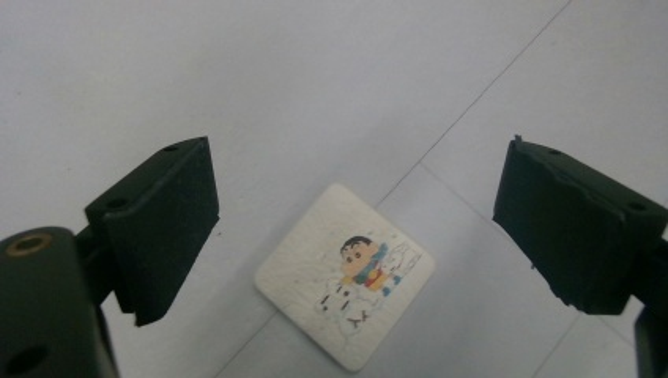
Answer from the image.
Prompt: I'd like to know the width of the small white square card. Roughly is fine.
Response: 56 mm.

